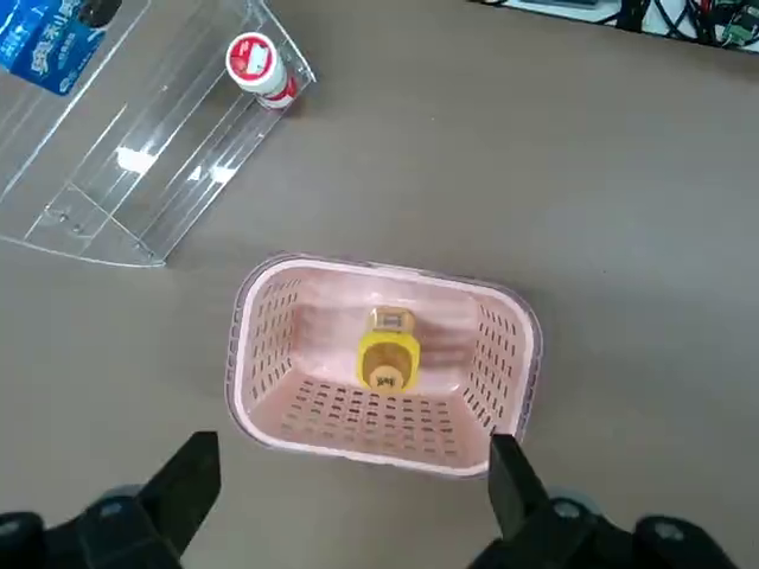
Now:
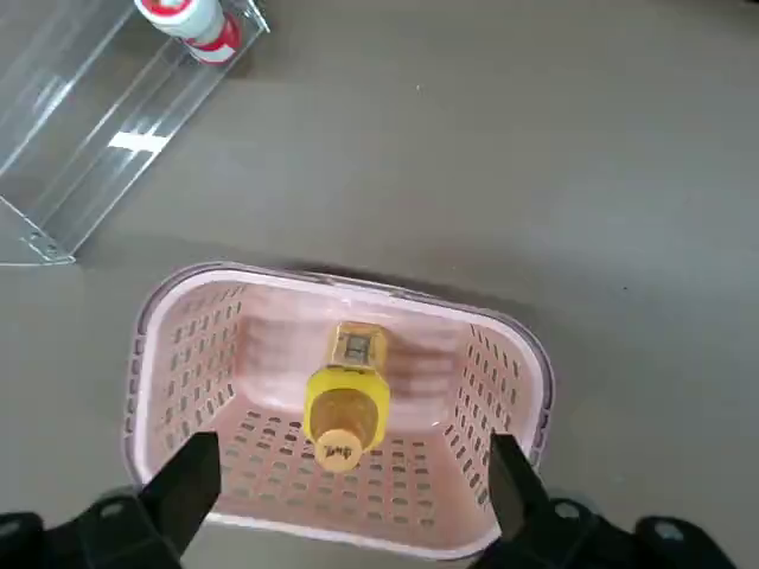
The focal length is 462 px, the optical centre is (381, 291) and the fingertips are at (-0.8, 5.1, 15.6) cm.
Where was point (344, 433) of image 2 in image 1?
[389, 368]
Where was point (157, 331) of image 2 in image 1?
[251, 304]
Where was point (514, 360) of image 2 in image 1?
[512, 323]
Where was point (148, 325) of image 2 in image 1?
[245, 300]
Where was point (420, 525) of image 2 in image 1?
[444, 454]
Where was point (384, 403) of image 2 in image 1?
[416, 353]
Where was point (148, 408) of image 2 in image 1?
[244, 363]
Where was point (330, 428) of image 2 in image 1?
[379, 365]
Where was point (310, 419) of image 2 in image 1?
[362, 362]
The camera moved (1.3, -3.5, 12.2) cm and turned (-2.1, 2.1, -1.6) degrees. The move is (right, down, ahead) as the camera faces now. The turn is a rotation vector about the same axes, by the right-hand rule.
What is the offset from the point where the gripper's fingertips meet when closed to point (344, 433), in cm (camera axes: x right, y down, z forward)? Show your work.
Same point in image 1: (389, 368)
Lens distortion: small
With the camera's turn undone = (389, 368) rotated by (2.1, -2.1, 1.6) degrees = (370, 351)
Disparity in y = 351 - 433 = -82 px
Pixels from centre = 351 - 291 = 60 px
Depth = (focal length * move down - pixels from centre * move ahead) / disparity = (462 * (-3.5) - 60 * 12.2) / (-82) = (-1617 - 732) / (-82) = -2349 / (-82) = 28.6 cm
Right of the camera = (x - centre x) * depth / focal length = (344 - 381) * 28.6 / 462 = -2.3 cm
Down from the camera = (y - centre y) * depth / focal length = (433 - 291) * 28.6 / 462 = 8.8 cm
Offset = (right, down, depth) - fingertips = (-2.3, 8.8, 28.6) - (-0.8, 5.1, 15.6) = (-1.5, 3.7, 13.0) cm
Between the fingers? no
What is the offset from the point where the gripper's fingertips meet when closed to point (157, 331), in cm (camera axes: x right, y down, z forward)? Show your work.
Same point in image 1: (251, 304)
Lens distortion: small
With the camera's turn undone = (251, 304) rotated by (2.1, -2.1, 1.6) degrees = (232, 283)
Disparity in x = 232 - 157 = 75 px
Pixels from centre = 232 - 381 = -149 px
Depth = (focal length * move right - pixels from centre * move ahead) / disparity = (462 * 1.3 - (-149) * 12.2) / 75 = (600.6 - (-1817.8)) / 75 = 2418.4 / 75 = 32.2 cm
Right of the camera = (x - centre x) * depth / focal length = (157 - 381) * 32.2 / 462 = -15.6 cm
Down from the camera = (y - centre y) * depth / focal length = (331 - 291) * 32.2 / 462 = 2.8 cm
Offset = (right, down, depth) - fingertips = (-15.6, 2.8, 32.2) - (-0.8, 5.1, 15.6) = (-14.8, -2.3, 16.6) cm
Between the fingers? no
